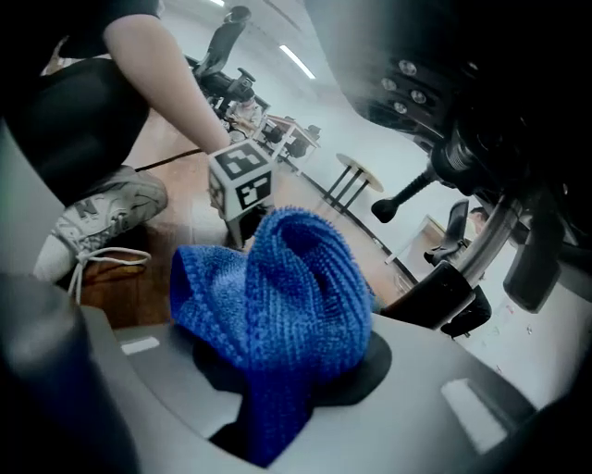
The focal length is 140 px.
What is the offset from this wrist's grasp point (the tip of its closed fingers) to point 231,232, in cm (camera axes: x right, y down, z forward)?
(-10.9, -5.2, 13.9)

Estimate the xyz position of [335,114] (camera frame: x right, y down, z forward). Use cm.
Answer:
(95.2, -274.5, 259.4)

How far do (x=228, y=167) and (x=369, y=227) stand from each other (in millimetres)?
2523

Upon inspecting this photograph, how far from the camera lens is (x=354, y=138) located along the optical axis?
2391 millimetres

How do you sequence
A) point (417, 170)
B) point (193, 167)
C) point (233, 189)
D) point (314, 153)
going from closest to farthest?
1. point (233, 189)
2. point (193, 167)
3. point (417, 170)
4. point (314, 153)

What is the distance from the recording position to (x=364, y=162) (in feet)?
7.554

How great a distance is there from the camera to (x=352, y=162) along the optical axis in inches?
77.25

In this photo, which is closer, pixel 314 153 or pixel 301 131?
pixel 301 131

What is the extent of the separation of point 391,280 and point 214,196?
1.404 m

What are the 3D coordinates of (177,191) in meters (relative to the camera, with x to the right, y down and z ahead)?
(-0.336, -0.118, 0.321)

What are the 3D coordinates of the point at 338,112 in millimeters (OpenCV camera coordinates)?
(1014, -2781, 2558)

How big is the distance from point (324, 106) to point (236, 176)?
4095mm

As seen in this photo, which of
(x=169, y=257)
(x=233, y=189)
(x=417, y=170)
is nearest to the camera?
(x=233, y=189)

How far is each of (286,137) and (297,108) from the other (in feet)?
6.854

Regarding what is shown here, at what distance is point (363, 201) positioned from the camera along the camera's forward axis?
2.304m

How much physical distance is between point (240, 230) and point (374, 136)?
124.80 inches

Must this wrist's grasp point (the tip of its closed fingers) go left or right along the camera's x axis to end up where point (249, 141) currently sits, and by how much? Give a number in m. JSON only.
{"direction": "left", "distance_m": 0.052}

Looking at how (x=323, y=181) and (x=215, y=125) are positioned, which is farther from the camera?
(x=323, y=181)

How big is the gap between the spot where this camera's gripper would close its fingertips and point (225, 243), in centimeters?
24.2

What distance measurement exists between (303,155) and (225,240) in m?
3.154

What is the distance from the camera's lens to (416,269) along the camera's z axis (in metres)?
1.729

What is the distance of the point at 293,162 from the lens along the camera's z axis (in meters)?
3.043

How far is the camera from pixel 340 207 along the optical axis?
2.410 metres

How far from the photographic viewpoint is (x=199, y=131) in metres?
0.155

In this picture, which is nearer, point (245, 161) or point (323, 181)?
point (245, 161)

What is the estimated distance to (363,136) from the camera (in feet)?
7.554
